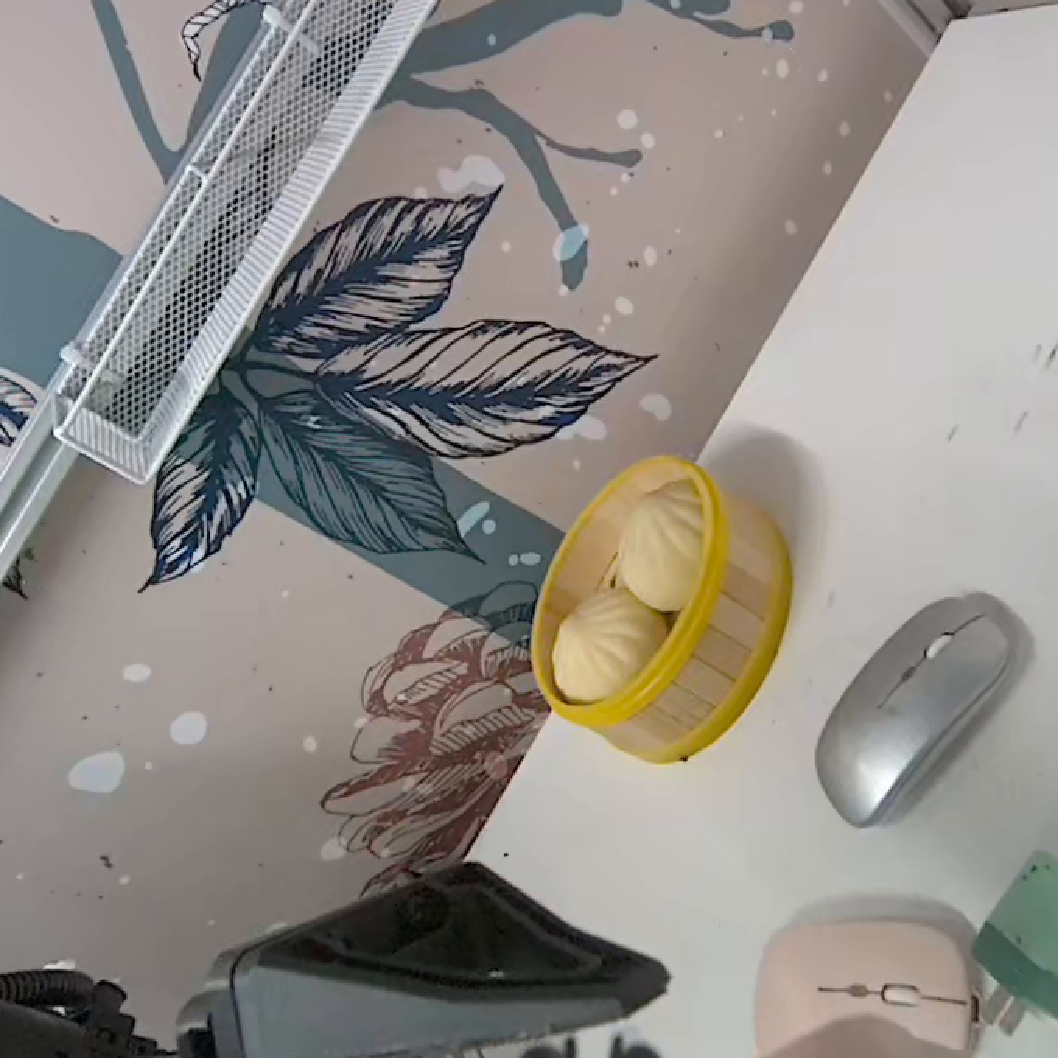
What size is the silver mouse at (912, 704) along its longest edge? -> 11.6 cm.
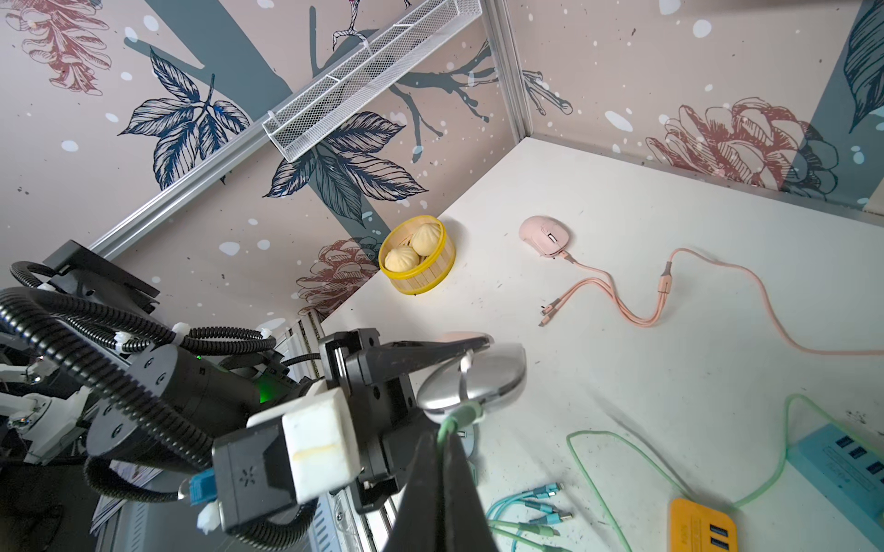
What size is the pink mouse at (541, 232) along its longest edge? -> 8.9 cm.
